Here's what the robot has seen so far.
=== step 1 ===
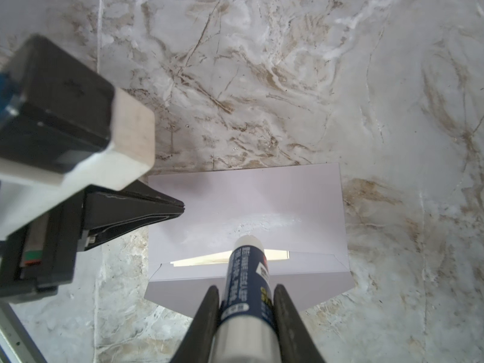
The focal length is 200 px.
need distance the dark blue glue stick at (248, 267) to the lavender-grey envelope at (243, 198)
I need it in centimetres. 12.6 centimeters.
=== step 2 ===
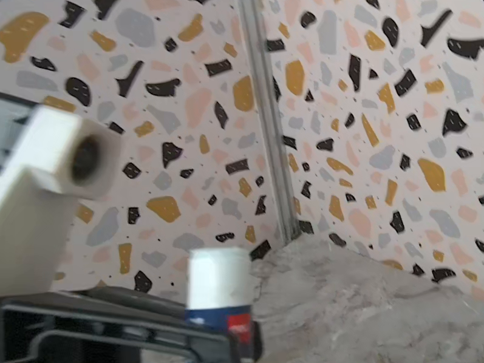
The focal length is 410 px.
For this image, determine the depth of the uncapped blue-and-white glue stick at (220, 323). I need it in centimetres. 16.0 centimeters.
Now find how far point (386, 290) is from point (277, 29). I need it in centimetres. 49.9 centimeters.
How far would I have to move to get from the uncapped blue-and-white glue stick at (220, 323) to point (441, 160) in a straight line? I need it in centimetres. 54.7 centimeters.
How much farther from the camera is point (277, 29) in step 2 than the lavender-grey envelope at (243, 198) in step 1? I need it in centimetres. 56.1 centimeters.
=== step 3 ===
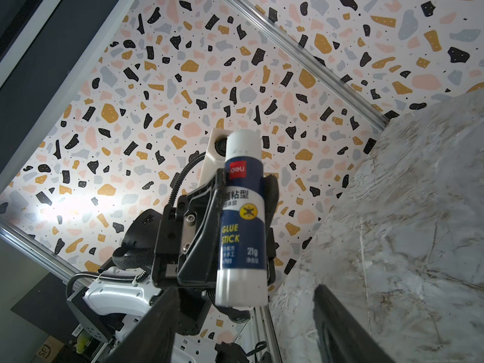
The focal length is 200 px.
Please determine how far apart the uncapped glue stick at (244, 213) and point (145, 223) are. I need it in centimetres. 18.2 centimeters.
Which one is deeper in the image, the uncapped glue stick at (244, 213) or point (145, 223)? Point (145, 223).
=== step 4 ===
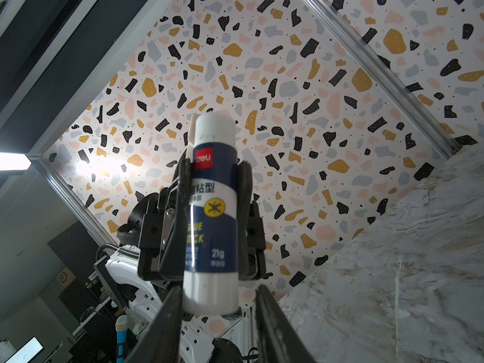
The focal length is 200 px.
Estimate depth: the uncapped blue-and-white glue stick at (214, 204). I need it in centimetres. 9.2 centimeters.
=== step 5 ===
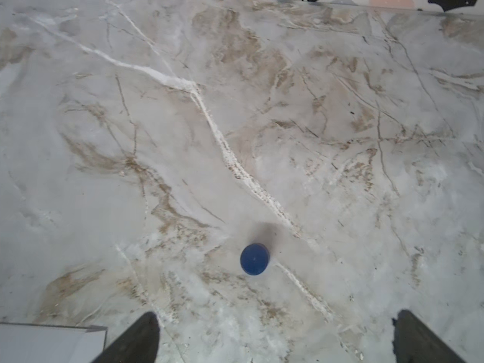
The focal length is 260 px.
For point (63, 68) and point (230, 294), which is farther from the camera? Point (63, 68).
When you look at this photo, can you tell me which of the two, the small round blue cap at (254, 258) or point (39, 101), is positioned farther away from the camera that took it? Point (39, 101).
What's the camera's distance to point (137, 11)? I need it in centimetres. 32.7 centimeters.
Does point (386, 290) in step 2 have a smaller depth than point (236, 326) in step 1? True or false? False.
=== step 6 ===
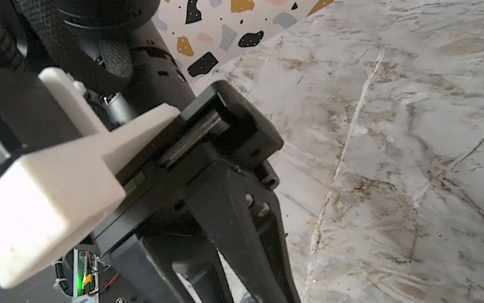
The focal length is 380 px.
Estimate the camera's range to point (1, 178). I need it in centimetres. 8.8 centimeters.
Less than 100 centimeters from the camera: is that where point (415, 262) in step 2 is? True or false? True.
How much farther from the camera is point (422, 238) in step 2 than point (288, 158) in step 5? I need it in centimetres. 41.0 centimeters.
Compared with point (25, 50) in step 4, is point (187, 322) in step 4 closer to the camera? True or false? True.
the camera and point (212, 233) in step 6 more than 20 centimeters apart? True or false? False.
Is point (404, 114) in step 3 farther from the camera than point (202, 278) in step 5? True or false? True.
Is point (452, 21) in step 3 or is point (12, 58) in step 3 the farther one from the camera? Point (12, 58) in step 3.
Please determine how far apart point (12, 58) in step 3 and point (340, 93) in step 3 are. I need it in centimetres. 214.9 centimeters.
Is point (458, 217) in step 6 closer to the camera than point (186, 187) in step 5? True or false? False.
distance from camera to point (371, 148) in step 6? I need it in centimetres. 47.1 centimeters.
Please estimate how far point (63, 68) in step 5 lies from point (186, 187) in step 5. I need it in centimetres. 20.0 centimeters.
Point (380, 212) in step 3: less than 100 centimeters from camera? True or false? True.
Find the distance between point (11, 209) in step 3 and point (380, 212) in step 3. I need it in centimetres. 114.2 centimeters.
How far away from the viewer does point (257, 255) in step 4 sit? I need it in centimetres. 16.7 centimeters.
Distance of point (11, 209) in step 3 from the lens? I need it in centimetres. 72.2 centimeters.
